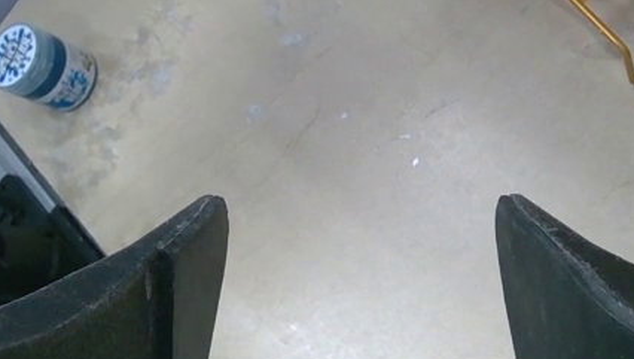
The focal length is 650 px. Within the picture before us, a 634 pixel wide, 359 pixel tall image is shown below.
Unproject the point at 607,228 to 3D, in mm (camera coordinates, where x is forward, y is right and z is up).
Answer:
(406, 189, -32)

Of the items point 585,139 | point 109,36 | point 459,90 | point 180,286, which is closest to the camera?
point 180,286

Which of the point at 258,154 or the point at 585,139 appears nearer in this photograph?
the point at 585,139

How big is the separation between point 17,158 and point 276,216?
300 mm

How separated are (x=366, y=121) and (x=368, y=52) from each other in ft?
0.186

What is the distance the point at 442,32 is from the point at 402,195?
12.9cm

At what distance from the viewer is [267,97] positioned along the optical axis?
544 millimetres

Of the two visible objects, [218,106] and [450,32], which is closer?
[450,32]

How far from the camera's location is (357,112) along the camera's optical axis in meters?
0.503

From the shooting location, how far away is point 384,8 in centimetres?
51.0

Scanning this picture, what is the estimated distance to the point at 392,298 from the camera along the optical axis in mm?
462

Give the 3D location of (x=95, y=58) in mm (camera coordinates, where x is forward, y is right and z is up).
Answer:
(642, -214, 119)

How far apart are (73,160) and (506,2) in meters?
0.419

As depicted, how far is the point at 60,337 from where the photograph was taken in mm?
74

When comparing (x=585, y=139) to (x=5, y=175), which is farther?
(x=5, y=175)

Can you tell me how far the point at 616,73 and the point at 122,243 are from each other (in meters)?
0.424

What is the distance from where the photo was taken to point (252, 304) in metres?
0.512

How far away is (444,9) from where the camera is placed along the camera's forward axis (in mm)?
487

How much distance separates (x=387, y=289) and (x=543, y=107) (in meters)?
0.169

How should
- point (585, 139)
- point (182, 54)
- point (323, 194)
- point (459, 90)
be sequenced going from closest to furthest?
1. point (585, 139)
2. point (459, 90)
3. point (323, 194)
4. point (182, 54)

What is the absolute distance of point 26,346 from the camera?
6.8cm

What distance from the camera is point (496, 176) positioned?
0.445 metres

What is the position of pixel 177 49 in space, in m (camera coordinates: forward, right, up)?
(0.597, -0.126, 0.119)
